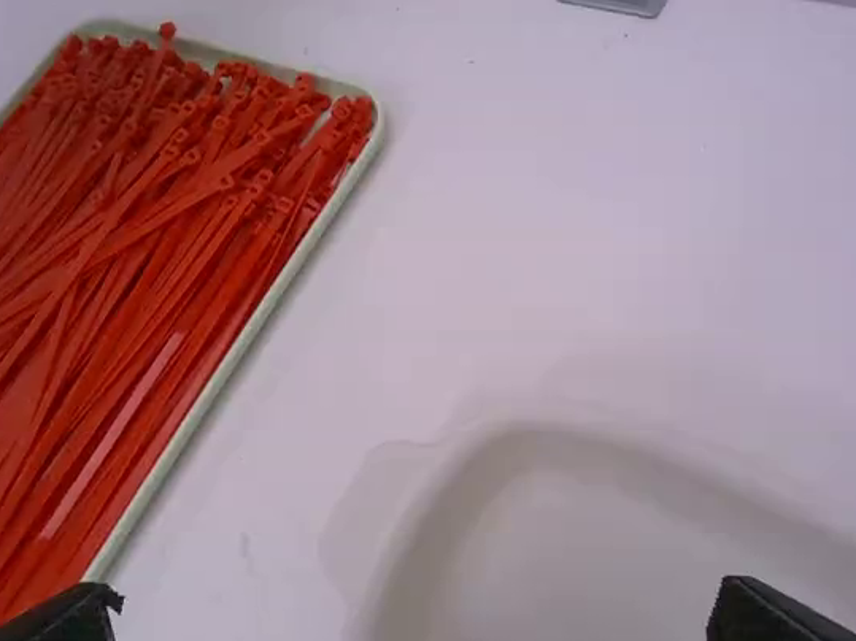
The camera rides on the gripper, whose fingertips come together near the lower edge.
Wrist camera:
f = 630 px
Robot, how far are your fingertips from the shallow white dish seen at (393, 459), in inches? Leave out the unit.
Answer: 7.2
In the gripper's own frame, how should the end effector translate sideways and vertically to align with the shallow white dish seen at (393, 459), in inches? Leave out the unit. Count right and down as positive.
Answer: [-0.4, 3.0]
